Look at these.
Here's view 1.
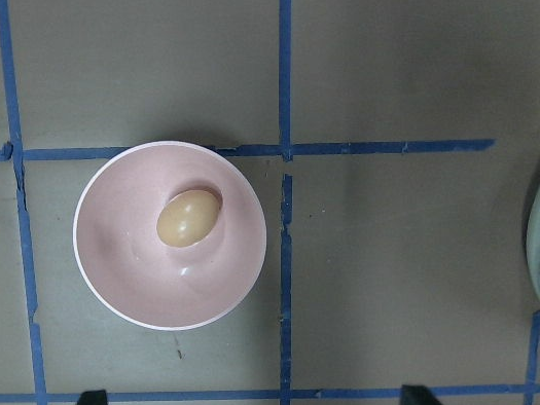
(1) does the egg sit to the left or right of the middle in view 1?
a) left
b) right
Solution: a
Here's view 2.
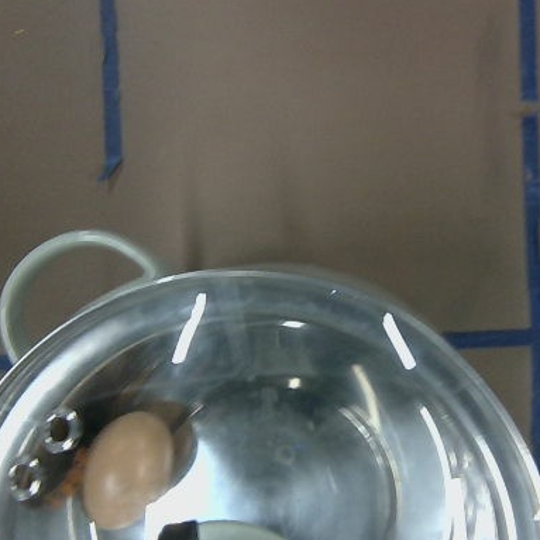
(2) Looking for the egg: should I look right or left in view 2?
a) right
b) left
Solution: b
